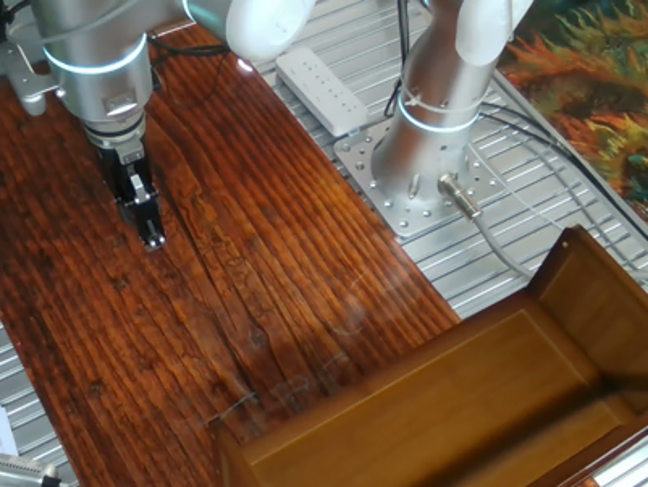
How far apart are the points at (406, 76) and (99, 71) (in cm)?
53.3
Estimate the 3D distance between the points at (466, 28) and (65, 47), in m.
0.512
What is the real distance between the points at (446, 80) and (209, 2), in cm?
47.9
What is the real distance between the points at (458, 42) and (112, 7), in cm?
49.9
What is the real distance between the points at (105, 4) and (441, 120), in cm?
59.6
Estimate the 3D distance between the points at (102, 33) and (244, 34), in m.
0.132
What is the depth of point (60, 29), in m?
0.669
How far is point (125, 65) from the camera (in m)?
0.723
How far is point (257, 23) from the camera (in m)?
0.647
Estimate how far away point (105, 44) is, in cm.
68.7
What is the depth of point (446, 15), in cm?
94.4
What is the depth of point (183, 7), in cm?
69.0
